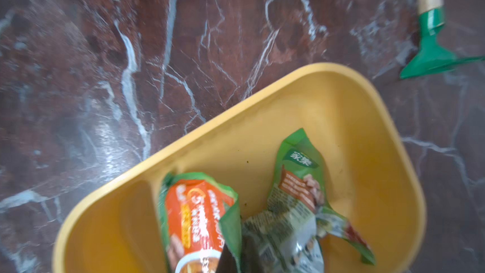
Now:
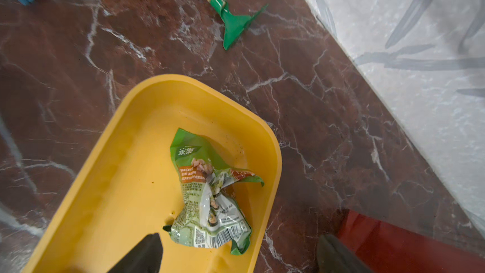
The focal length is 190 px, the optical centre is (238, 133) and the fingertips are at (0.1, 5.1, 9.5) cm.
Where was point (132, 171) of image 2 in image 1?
[238, 138]
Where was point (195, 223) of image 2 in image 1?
[271, 241]
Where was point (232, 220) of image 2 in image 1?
out of view
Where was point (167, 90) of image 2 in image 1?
[326, 84]
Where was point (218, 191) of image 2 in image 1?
[321, 234]
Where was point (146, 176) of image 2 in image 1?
[246, 151]
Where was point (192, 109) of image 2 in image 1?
[329, 119]
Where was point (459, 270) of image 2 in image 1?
out of view
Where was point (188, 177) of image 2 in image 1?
[294, 190]
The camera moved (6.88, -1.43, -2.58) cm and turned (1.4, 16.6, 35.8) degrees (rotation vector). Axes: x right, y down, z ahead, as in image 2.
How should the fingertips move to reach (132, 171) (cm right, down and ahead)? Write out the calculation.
In image 1: (238, 138)
Lens distortion: small
Corrected for the turn = (238, 138) rotated by (-1.4, -16.6, -35.8) degrees = (190, 159)
Shift in x = 190 - 132 = 58 px
Pixels from centre = 190 - 238 = -48 px
Depth = (focal length * move right - pixels from centre * move ahead) / shift = (190 * 6.88 - (-48) * (-2.58)) / 58 = (1307.2 - 123.84) / 58 = 1183.36 / 58 = 20.4 cm
Right of the camera ~ -11.4 cm
Down from the camera ~ 3.8 cm
From the fingertips = (right, down, depth) - fingertips = (-11.4, 3.8, 20.4) - (0.1, 5.1, 9.5) = (-11.5, -1.3, 10.9) cm
Is that point where the fingertips would close? no
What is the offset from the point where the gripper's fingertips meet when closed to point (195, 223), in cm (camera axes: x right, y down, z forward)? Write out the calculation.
In image 1: (271, 241)
Lens distortion: small
Corrected for the turn = (271, 241) rotated by (-1.4, -16.6, -35.8) degrees = (275, 219)
Shift in x = 275 - 195 = 80 px
Pixels from centre = 275 - 238 = 37 px
Depth = (focal length * move right - pixels from centre * move ahead) / shift = (190 * 6.88 - 37 * (-2.58)) / 80 = (1307.2 - (-95.46)) / 80 = 1402.66 / 80 = 17.5 cm
Right of the camera ~ -4.0 cm
Down from the camera ~ 7.8 cm
From the fingertips = (right, down, depth) - fingertips = (-4.0, 7.8, 17.5) - (0.1, 5.1, 9.5) = (-4.1, 2.7, 8.0) cm
Is that point where the fingertips would close? no
